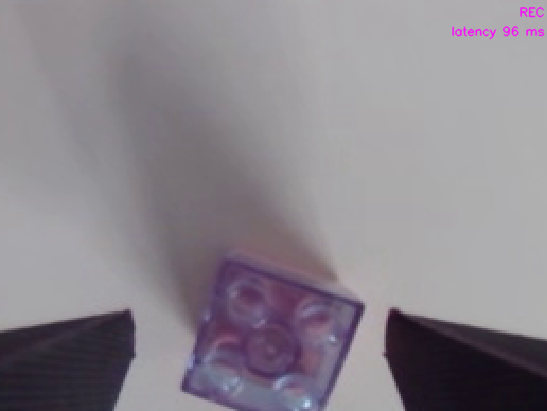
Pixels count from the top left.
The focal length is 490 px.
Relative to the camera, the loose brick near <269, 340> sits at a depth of 0.100 meters.
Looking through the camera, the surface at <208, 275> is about 0.137 meters away.
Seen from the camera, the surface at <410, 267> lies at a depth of 0.137 meters.
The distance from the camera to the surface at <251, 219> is 0.138 meters.
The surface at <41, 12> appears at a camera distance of 0.140 meters.
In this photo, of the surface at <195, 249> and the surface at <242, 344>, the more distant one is the surface at <195, 249>.
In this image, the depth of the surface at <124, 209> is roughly 0.138 meters.
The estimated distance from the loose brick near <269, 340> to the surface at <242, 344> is 0.005 meters.
